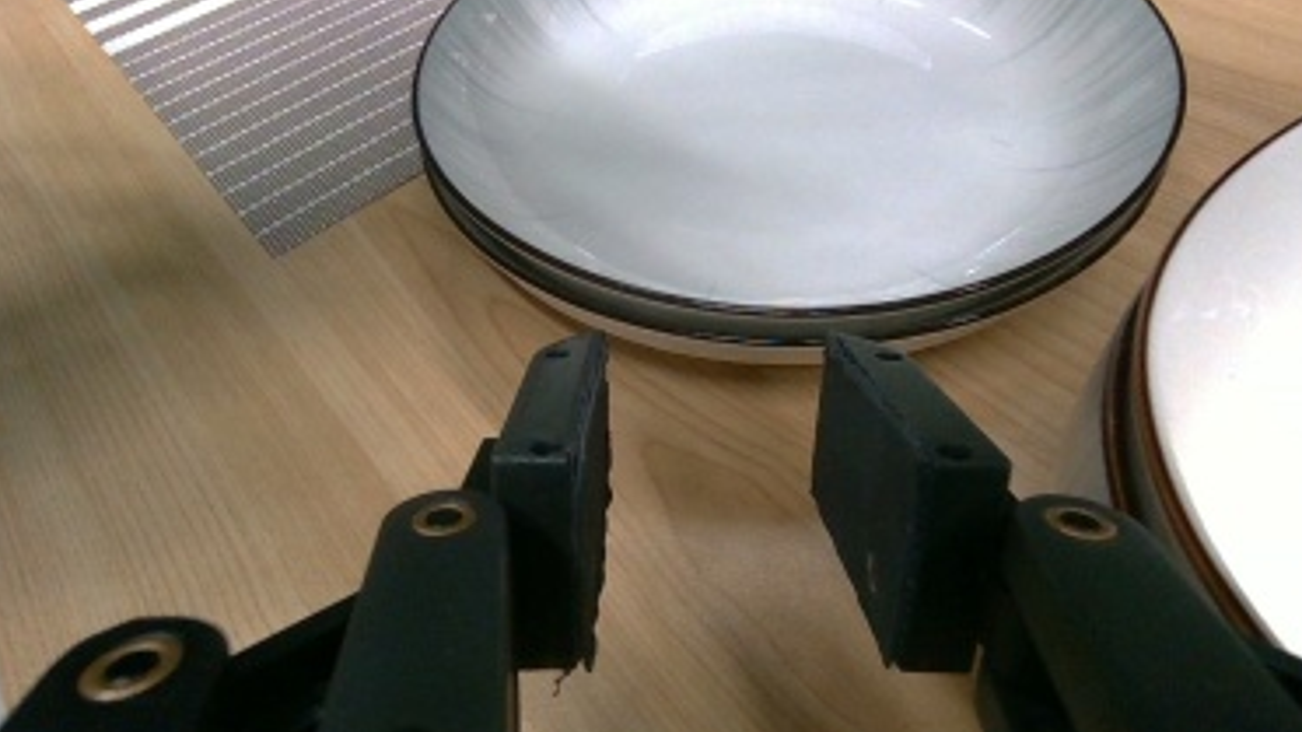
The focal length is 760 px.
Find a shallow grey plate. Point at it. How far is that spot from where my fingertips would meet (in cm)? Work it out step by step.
Where the fingertips would meet: pixel (699, 407), depth: about 11.2 cm
Shallow grey plate: pixel (799, 120), depth: about 21.1 cm
Ahead = object depth - fingertip depth = 21.1 - 11.2 = 9.9 cm
Right of the fingertips: about 3.6 cm
Down from the fingertips: about -7.4 cm
Distance = sqrt(ahead^2 + right^2 + down^2) = sqrt(9.9^2 + 3.6^2 + (-7.4)^2) = 12.9 cm
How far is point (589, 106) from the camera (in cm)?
21.7
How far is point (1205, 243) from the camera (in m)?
0.090
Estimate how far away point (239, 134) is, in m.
0.247
